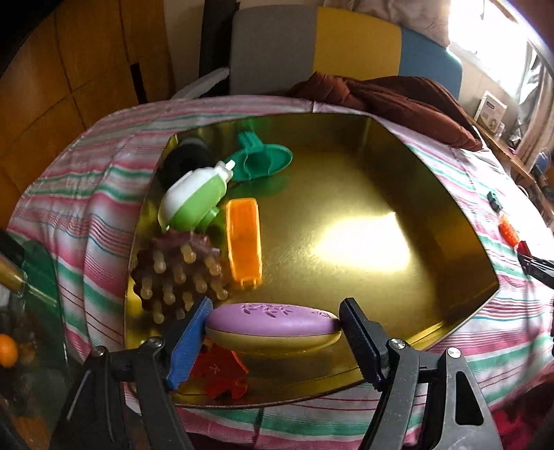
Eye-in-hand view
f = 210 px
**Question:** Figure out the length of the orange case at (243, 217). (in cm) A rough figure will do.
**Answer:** Looks like 7cm.

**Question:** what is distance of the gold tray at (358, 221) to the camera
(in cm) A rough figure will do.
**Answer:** Its depth is about 20cm.

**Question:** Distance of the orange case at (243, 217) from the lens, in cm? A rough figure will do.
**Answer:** It's 17cm away.

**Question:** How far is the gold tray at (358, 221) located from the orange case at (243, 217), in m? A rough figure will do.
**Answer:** About 0.12m apart.

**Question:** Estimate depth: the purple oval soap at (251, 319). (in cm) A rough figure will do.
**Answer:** Close to 9cm.

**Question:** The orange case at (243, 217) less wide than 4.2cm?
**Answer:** Yes.

